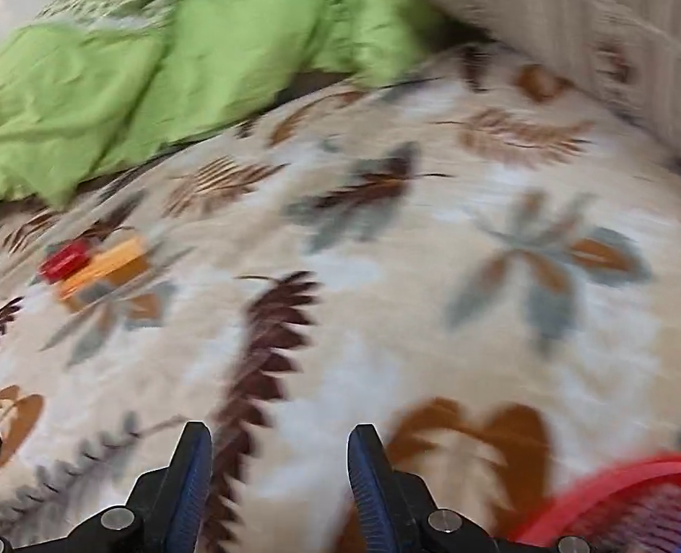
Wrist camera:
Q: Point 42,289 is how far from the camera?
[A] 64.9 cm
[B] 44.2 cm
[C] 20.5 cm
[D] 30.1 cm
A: B
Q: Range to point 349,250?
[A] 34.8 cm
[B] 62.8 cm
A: A
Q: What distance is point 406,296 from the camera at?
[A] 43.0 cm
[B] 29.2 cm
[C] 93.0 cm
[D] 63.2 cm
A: B
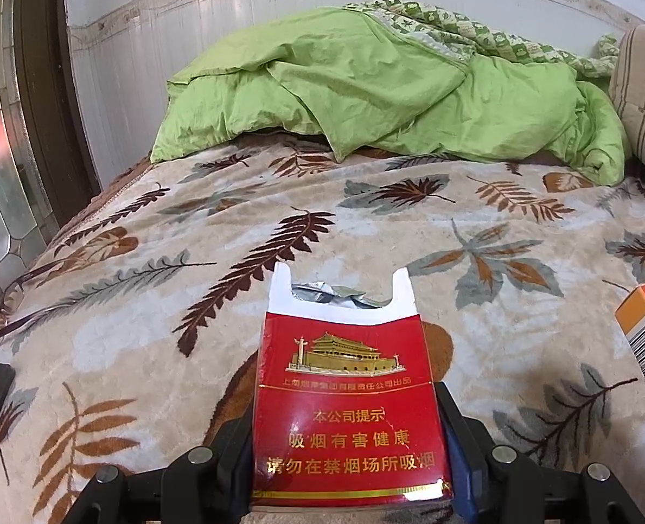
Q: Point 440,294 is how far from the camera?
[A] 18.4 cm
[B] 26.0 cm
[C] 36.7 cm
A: B
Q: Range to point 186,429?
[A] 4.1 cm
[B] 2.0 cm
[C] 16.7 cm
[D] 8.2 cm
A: C
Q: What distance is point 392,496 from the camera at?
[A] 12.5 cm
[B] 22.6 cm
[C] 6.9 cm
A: C
